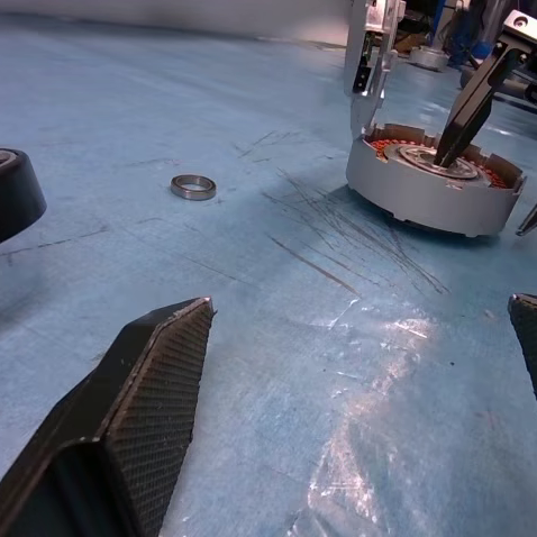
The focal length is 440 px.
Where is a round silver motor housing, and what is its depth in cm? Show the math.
Position in the image: (427, 199)
Opposite edges: (350, 155), (513, 206)
Apparent span = √((513 − 350)² + (206 − 155)²) = 171 px
Real span ≈ 8.5 cm
Depth = focal length × real span ÷ apparent span = 440 × 8.5 ÷ 171 = 21.9 cm
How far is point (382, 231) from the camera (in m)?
0.216
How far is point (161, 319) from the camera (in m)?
0.083
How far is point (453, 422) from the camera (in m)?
0.120
